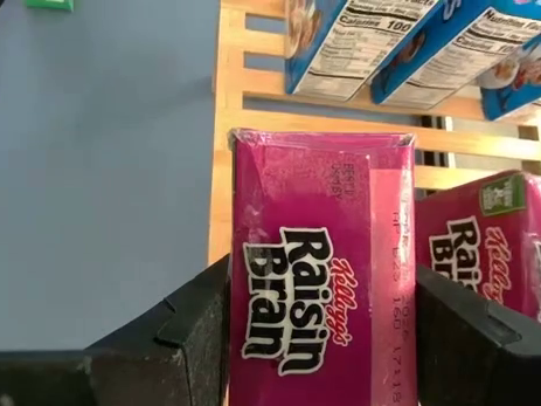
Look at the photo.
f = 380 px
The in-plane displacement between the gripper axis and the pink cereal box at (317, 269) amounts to 0.4 cm to the left and 1.5 cm up.
